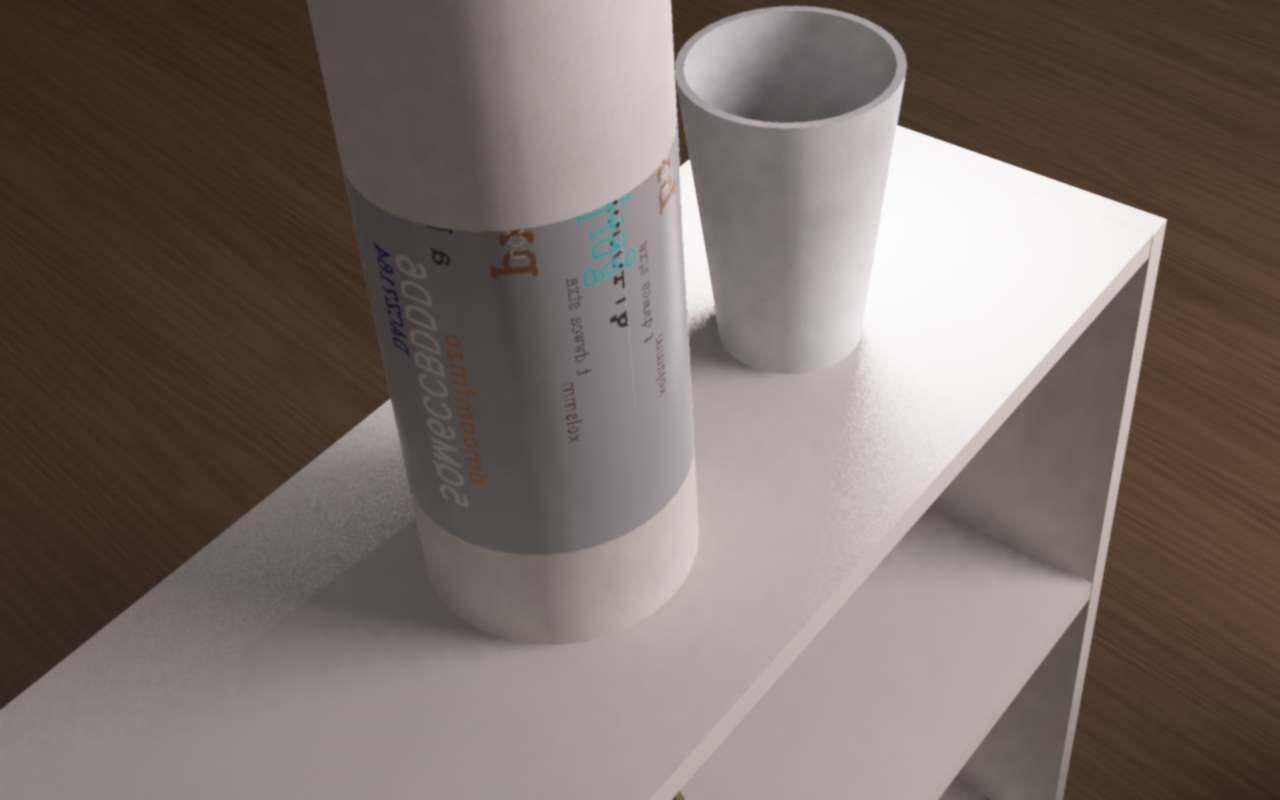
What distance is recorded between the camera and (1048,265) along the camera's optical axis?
2.103 ft

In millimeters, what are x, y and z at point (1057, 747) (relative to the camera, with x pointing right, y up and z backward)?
(211, -176, -869)

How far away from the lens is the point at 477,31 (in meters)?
0.379

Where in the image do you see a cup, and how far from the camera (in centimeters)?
[790, 178], 53.8 centimeters

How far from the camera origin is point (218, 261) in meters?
1.355

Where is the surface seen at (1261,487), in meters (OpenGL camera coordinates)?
(0.400, -0.056, -1.107)

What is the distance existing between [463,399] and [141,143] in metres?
1.123

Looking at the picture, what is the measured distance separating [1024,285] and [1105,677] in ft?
1.444

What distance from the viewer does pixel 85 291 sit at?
133.6cm

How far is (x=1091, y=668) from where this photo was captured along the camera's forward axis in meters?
1.007

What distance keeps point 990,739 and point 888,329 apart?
0.360 m

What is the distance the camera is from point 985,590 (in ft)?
2.571

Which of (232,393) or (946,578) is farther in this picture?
(232,393)

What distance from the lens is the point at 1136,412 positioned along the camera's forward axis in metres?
1.165

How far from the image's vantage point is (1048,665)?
836 mm

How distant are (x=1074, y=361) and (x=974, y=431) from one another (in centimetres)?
15.4

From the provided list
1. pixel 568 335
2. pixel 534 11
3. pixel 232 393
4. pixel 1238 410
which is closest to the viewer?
pixel 534 11

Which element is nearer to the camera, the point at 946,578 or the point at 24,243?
the point at 946,578
